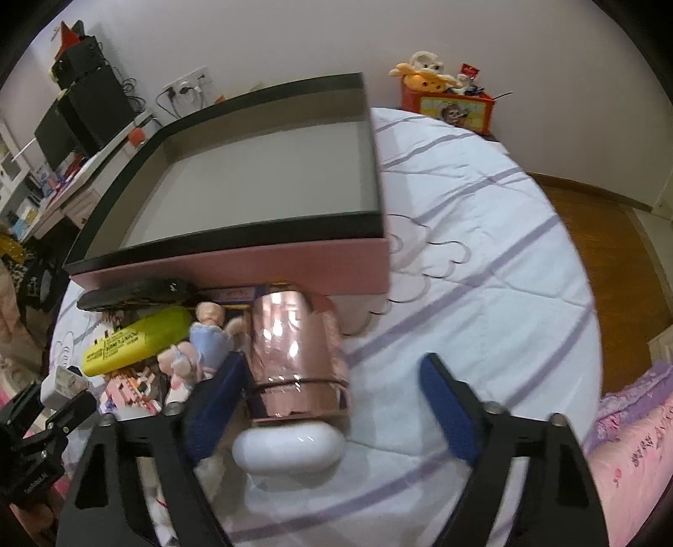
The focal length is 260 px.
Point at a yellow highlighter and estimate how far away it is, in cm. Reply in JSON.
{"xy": [155, 333], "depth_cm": 12.5}
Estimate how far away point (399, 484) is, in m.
0.091
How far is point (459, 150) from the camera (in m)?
0.195
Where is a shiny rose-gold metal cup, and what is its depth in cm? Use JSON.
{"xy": [298, 365], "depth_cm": 9.2}
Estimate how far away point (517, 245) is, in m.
0.140
